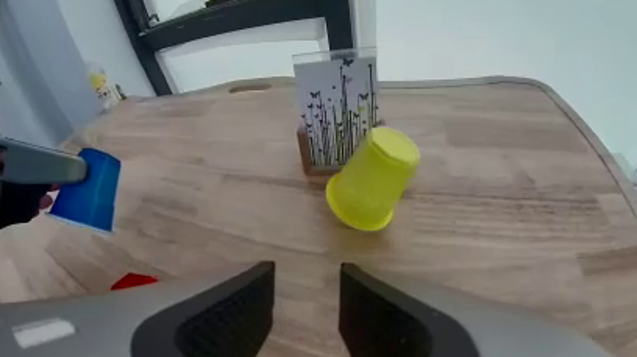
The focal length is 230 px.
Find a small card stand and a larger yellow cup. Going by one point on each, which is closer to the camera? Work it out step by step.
Small card stand: at (331, 116), depth ≈ 26.3 cm
Larger yellow cup: at (370, 180), depth ≈ 18.8 cm
Comparison: 18.8 < 26.3
Closer: larger yellow cup
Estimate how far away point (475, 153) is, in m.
0.271
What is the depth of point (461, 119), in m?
0.329
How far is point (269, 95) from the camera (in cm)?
50.3
